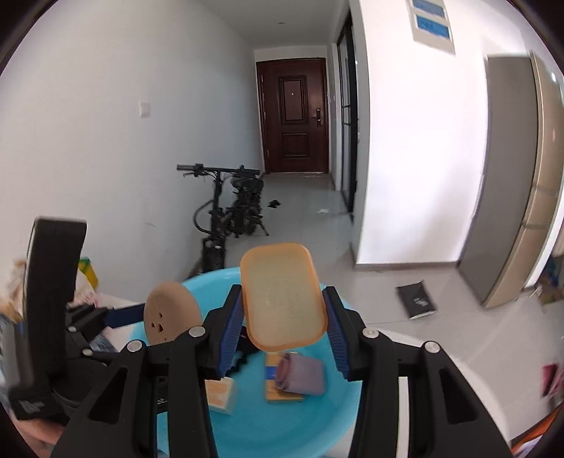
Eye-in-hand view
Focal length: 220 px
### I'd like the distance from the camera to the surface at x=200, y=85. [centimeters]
143.4 centimeters

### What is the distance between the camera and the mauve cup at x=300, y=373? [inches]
9.5 inches

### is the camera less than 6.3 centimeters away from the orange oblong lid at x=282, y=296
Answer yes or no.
No

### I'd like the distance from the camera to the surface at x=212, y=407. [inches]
8.3 inches

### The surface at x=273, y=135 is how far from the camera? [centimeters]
359.7 centimeters

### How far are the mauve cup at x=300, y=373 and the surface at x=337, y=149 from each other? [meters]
3.050 meters

